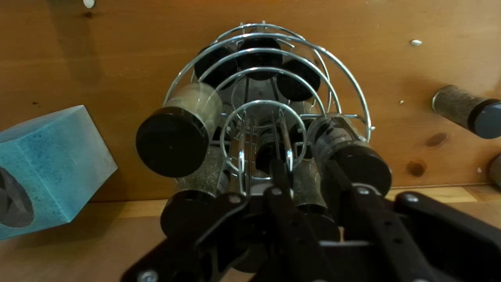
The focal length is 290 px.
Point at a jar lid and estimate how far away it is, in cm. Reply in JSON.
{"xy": [173, 136], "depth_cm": 17.8}
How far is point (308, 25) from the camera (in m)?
0.352
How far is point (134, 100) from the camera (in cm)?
38.9
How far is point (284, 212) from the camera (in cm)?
10.2
